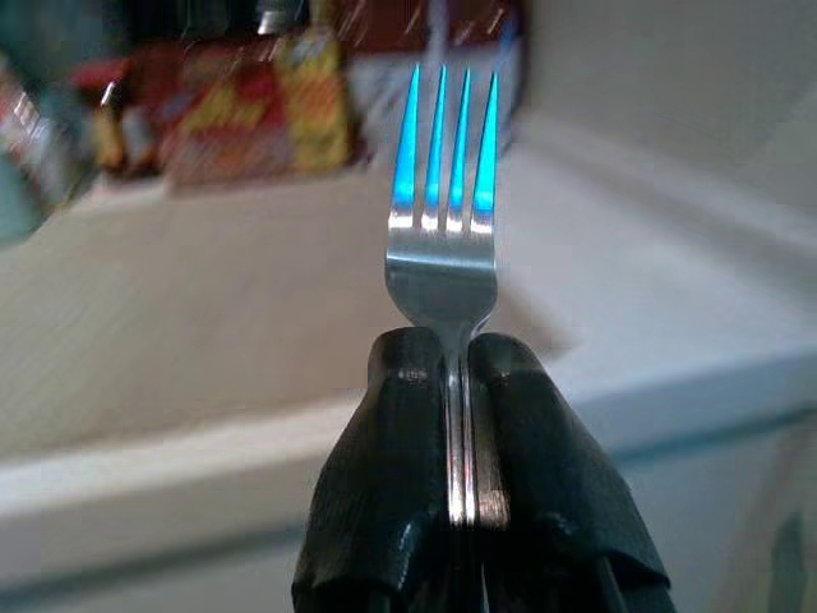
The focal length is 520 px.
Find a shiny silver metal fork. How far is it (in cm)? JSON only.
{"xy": [441, 268], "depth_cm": 12.1}
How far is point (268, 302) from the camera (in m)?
0.29
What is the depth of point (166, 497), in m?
0.18
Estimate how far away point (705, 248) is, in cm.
28.8
